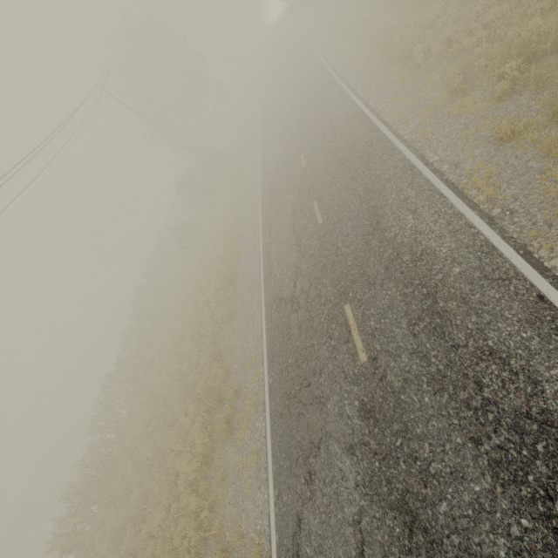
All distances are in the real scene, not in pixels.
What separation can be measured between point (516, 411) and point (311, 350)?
4668 mm

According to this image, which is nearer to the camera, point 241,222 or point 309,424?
point 309,424

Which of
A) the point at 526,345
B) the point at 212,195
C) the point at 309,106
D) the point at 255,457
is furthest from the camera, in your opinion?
the point at 212,195

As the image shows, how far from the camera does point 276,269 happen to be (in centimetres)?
1178

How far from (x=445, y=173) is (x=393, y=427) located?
22.1ft

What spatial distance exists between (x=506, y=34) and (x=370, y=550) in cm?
1376

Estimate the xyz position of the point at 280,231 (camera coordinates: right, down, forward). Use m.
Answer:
(0.06, -2.23, 13.12)

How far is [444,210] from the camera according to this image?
705cm

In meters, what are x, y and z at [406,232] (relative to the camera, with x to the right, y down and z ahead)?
(3.46, -1.26, 7.55)

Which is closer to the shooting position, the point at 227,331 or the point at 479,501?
the point at 479,501

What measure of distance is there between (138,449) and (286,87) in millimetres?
28922

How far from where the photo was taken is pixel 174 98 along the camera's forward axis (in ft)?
104

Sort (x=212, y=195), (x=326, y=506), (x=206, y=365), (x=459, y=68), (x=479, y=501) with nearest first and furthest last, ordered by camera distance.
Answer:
(x=479, y=501) < (x=326, y=506) < (x=459, y=68) < (x=206, y=365) < (x=212, y=195)

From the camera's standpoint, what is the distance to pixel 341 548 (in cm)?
524

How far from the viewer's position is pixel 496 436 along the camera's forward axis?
437 cm

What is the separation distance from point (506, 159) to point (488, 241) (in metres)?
2.40

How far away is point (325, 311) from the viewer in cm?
839

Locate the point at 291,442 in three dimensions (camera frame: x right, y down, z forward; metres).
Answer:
(0.33, 4.23, 7.23)

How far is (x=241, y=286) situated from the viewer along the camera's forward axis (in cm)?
1411

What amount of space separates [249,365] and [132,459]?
31.6 ft

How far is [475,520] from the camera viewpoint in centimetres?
411

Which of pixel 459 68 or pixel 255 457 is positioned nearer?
pixel 255 457
